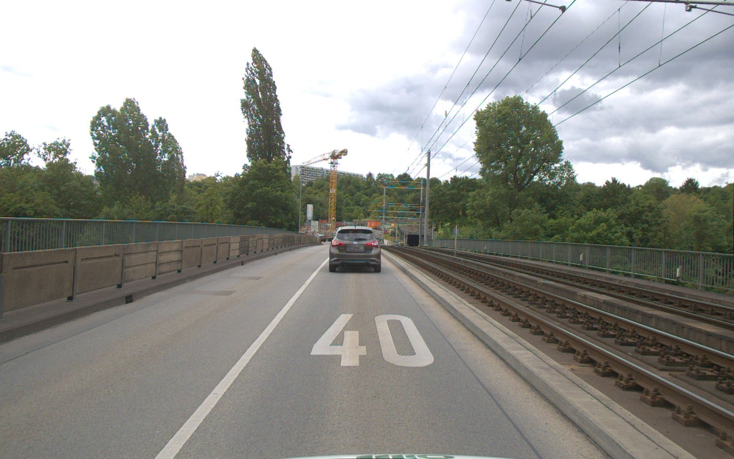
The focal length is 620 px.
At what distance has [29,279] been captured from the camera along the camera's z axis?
28.6 feet

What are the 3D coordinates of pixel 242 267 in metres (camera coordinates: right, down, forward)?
(-4.63, 1.41, 21.96)

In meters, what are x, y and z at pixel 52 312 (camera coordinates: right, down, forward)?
(-4.59, 1.18, 8.83)

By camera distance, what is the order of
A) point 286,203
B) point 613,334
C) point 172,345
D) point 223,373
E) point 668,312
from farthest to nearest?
point 286,203 → point 668,312 → point 613,334 → point 172,345 → point 223,373

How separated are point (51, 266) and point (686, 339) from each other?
970cm

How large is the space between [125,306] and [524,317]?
6975 millimetres

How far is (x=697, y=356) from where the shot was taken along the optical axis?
7.84 meters

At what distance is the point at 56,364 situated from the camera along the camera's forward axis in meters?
6.46

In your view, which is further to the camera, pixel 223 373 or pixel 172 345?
pixel 172 345

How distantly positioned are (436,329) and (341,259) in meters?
10.9

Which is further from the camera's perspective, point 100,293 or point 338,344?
point 100,293

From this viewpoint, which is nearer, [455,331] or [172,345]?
[172,345]

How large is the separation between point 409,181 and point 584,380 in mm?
74171

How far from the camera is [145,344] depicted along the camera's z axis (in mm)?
7536

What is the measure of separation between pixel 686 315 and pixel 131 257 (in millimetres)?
10894

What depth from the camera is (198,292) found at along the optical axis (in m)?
13.6

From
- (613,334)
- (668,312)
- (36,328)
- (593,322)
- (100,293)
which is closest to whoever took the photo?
(36,328)

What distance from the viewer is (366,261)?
19879mm

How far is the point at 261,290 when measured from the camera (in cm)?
1426

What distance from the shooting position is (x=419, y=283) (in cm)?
1675

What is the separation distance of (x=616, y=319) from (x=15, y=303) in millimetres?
9167

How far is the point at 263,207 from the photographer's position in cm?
7792

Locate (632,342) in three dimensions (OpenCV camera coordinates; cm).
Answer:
(369, 159, 879)
